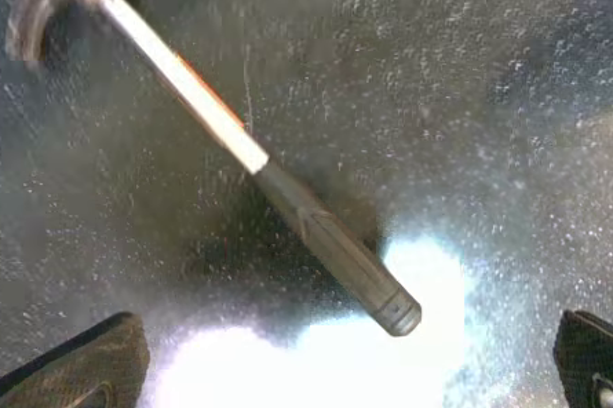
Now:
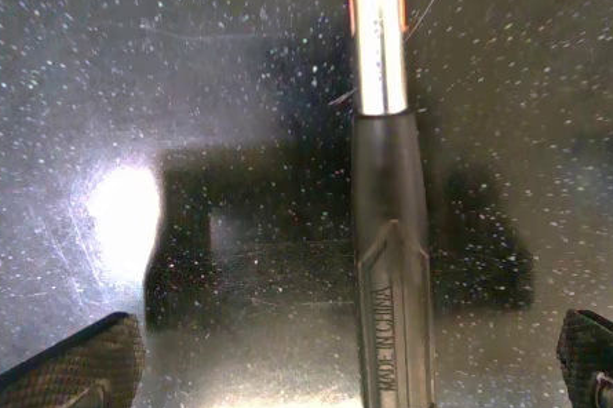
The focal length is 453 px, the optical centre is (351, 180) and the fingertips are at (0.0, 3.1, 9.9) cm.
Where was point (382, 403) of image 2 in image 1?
[371, 302]
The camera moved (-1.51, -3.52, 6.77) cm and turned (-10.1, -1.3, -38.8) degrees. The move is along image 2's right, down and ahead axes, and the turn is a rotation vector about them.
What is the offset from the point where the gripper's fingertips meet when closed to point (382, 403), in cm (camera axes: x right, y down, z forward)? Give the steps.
In image 1: (371, 302)
Lens distortion: small
Corrected for the turn = (371, 302) rotated by (10.1, 1.3, 38.8) degrees = (327, 215)
Disparity in y = 215 − 403 = -188 px
Pixels from centre = 215 − 180 = 35 px
Depth = (focal length × move down − pixels from centre × move ahead) / disparity = (453 × (-3.52) − 35 × 6.77) / (-188) = (-1594.56 − 236.95) / (-188) = -1831.51 / (-188) = 9.7 cm
Right of the camera = (x − centre x) × depth / focal length = (382 − 351) × 9.7 / 453 = 0.7 cm
Down from the camera = (y − centre y) × depth / focal length = (403 − 180) × 9.7 / 453 = 4.8 cm
From the fingertips = (right, down, depth) − fingertips = (0.7, 4.8, 9.7) − (0.0, 3.1, 9.9) = (0.7, 1.7, -0.2) cm
Is that point where the fingertips would close? maybe
